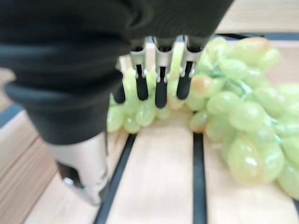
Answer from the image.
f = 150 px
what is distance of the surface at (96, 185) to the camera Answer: I'd estimate 7.3 centimetres.
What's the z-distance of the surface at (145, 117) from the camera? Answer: Looks like 15.8 centimetres.
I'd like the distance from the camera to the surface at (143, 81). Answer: 15.2 centimetres, roughly.
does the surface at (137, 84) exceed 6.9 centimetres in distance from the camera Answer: yes
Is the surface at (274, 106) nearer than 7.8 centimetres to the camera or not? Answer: no
